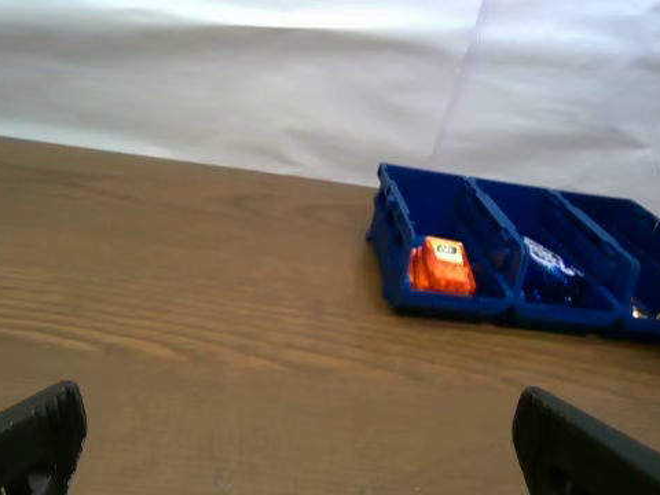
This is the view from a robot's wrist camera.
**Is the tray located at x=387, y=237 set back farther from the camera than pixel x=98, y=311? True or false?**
true

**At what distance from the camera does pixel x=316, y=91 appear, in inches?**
Estimated at 21.8 inches.

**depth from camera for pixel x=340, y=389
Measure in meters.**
The camera is 0.316 meters from pixel x=340, y=389.

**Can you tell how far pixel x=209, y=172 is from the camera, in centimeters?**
Approximately 57.7 centimeters.

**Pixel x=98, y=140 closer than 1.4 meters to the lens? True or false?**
true

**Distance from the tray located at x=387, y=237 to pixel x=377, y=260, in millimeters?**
Estimated: 46 millimeters.

